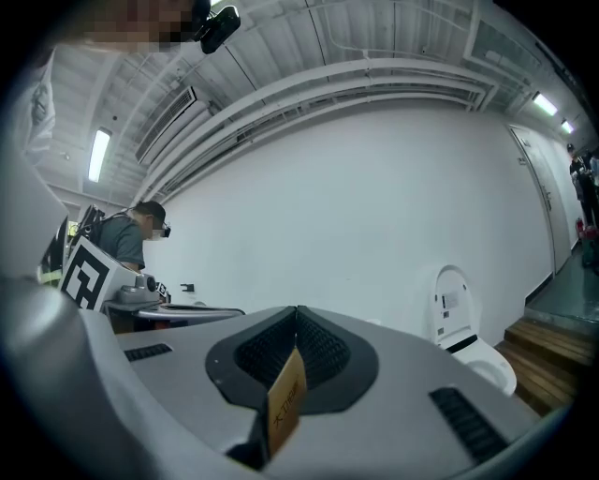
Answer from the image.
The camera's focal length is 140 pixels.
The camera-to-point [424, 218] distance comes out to 80 centimetres.
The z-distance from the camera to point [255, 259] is 116 centimetres.
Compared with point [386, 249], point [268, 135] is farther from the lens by 38 centimetres.
